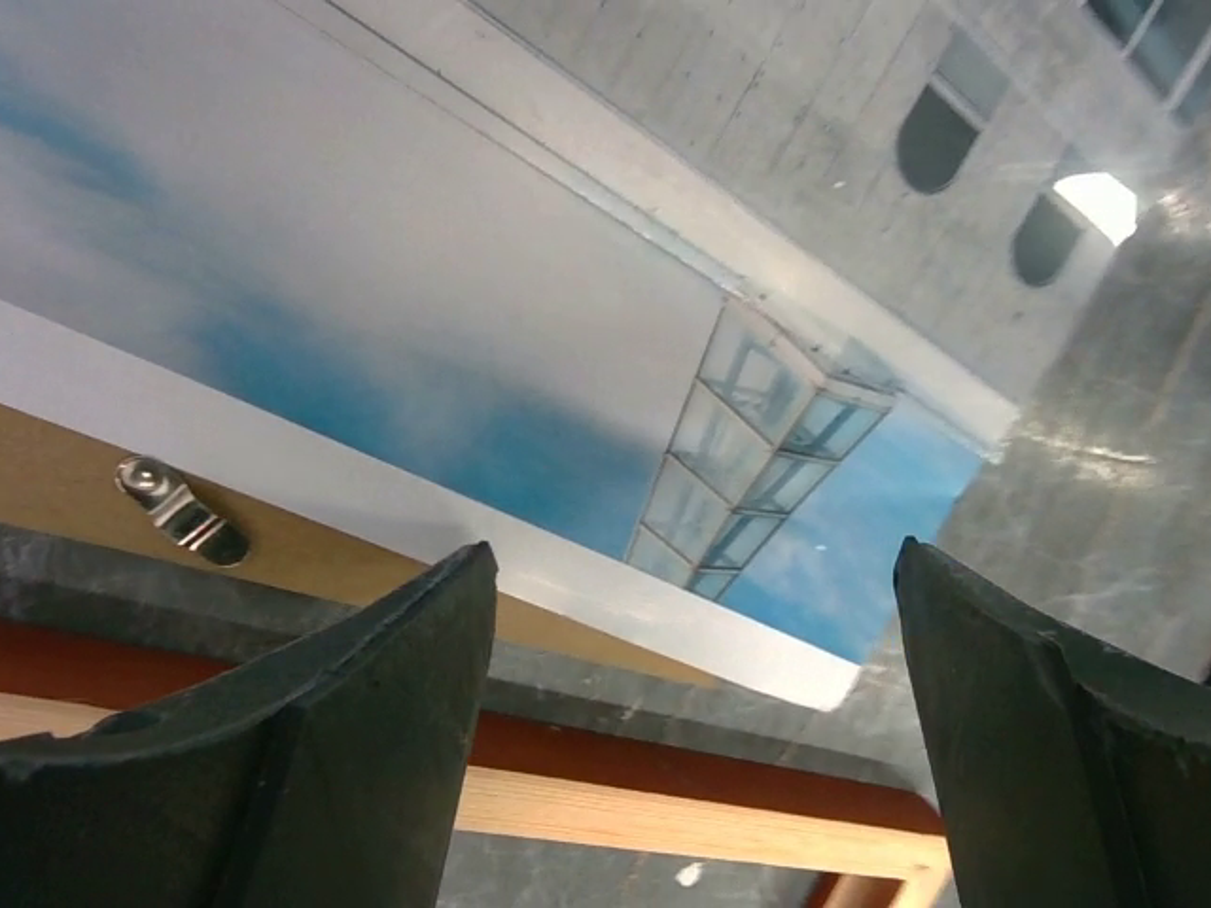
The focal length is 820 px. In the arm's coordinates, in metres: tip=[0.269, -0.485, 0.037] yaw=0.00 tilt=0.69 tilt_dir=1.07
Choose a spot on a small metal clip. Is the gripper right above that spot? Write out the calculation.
Small metal clip: pixel (195, 528)
Going straight down, the gripper lands at: (659, 519)
Gap right in the image: about -0.082 m
Gap up in the image: about 0.011 m
Image right, in the arm's axes = (cos(yaw), sin(yaw)) = (cos(0.00), sin(0.00)) = (1.000, 0.000)
Image up, in the arm's axes = (-sin(yaw), cos(yaw)) = (0.000, 1.000)
Move = gap right * image right + gap up * image up = -0.082 * (1.000, 0.000) + 0.011 * (0.000, 1.000) = (-0.082, 0.011) m
Goal = tip + move = (0.269, -0.485) + (-0.082, 0.011) = (0.187, -0.474) m
Distance to move = sqrt((-0.082)^2 + 0.011^2) = 0.083 m
Lined up (within 0.02 m)? 0.083 >= 0.02, so no
